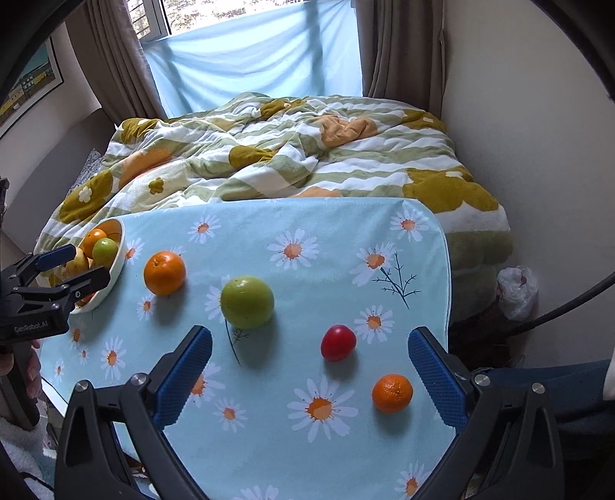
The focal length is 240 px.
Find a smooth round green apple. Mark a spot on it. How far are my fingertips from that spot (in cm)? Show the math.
Where the fingertips would meet: pixel (309, 327), depth ≈ 12.9 cm
Smooth round green apple: pixel (247, 302), depth ≈ 20.7 cm
Ahead = object depth - fingertip depth = 20.7 - 12.9 = 7.8 cm
Right of the fingertips ≈ -5.6 cm
Down from the fingertips ≈ -0.1 cm
Distance = √(ahead² + right² + down²) = √(7.8² + (-5.6)² + (-0.1)²) = 9.6 cm
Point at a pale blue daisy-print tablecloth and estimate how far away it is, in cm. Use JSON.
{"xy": [346, 231], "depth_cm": 29.3}
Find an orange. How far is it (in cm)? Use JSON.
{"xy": [164, 273], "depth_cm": 24.3}
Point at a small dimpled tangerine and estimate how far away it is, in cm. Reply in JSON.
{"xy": [392, 393], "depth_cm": 16.4}
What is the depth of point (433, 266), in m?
0.24
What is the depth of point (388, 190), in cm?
49.8
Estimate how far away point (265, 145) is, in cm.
76.2
